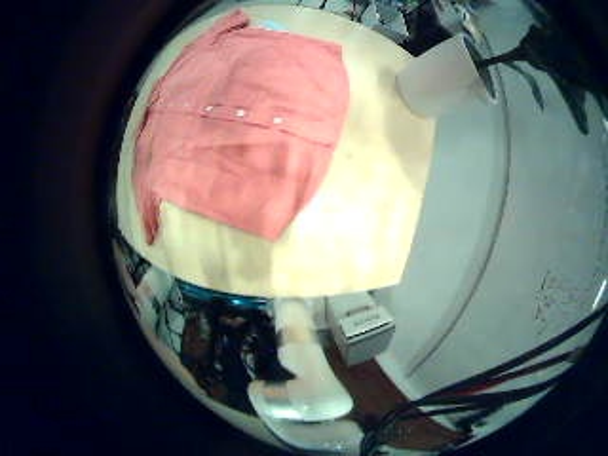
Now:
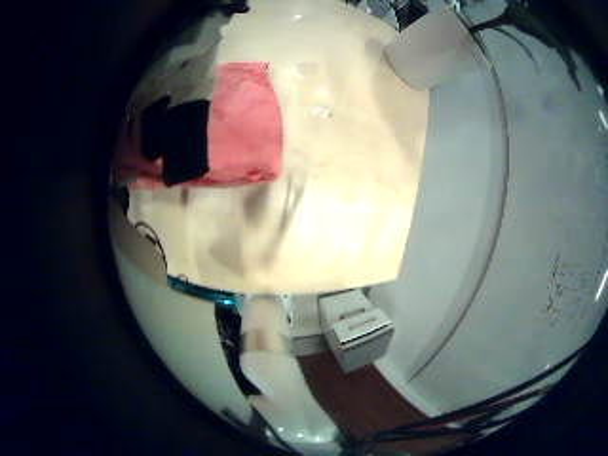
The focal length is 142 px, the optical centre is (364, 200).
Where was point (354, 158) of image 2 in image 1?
[369, 191]
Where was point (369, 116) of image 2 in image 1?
[382, 153]
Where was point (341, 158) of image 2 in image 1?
[358, 192]
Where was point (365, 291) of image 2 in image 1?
[370, 292]
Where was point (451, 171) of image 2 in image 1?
[453, 184]
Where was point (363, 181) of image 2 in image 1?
[376, 208]
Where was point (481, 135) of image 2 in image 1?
[484, 151]
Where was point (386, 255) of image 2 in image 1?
[391, 264]
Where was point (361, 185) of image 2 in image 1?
[374, 211]
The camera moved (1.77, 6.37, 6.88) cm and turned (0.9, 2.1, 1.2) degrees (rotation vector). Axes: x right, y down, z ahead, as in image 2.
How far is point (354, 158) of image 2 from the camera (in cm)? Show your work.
Match in image 1: (369, 191)
Lens distortion: small
Without the rotation = (369, 191) rotated by (-0.9, -2.1, -1.2) degrees = (364, 193)
Shift in y = 193 - 158 = 35 px
Pixels from centre = 193 - 200 = -7 px
Depth = (focal length * move down - pixels from centre * move ahead) / shift = (142 * 6.37 - (-7) * 6.88) / 35 = (904.54 - (-48.16)) / 35 = 952.7 / 35 = 27.2 cm
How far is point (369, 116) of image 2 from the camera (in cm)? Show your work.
Match in image 1: (382, 153)
Lens distortion: too large to triangulate
Estimated depth ≈ 26.9 cm
